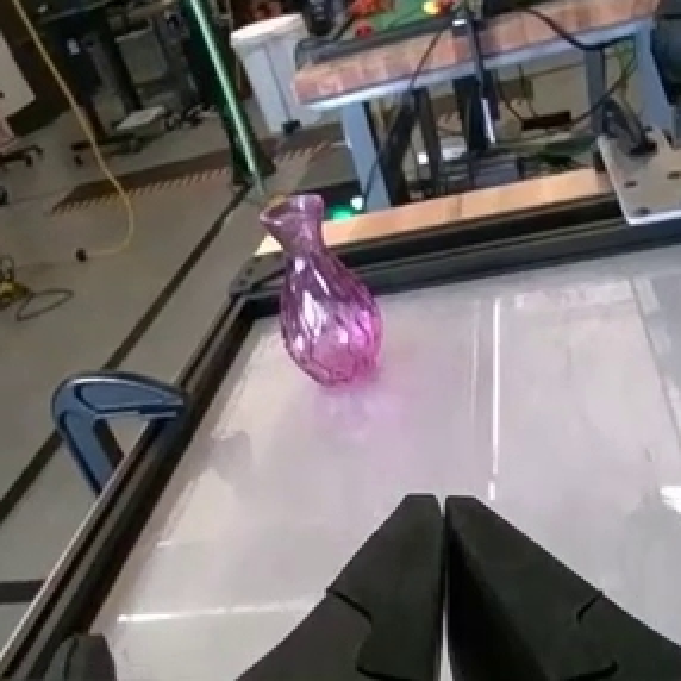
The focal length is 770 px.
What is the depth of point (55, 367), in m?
2.817
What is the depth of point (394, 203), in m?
1.686
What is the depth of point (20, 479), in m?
2.213
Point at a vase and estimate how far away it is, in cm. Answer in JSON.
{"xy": [332, 320], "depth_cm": 45.2}
